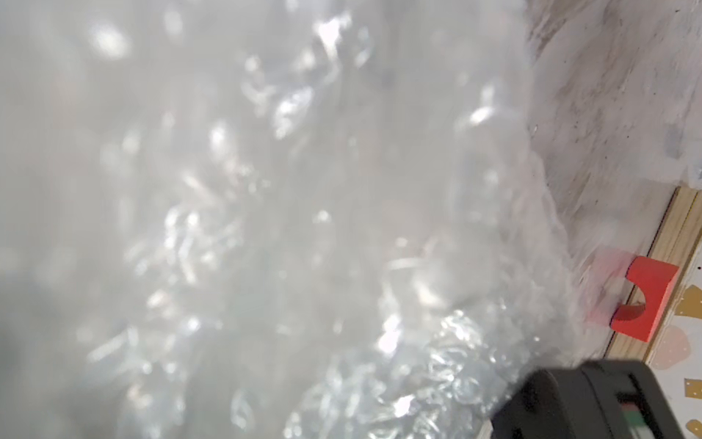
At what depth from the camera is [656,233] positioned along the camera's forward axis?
0.53 meters

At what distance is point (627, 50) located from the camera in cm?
25.6

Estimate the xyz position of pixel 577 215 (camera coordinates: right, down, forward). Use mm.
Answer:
(108, -1, 282)

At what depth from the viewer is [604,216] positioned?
33.2cm

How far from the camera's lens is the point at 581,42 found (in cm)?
20.4

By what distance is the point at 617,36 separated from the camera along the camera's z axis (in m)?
0.24

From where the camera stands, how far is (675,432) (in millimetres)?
142

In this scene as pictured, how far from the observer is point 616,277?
1.439 feet

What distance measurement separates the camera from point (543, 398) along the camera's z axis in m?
0.14

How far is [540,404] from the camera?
144mm
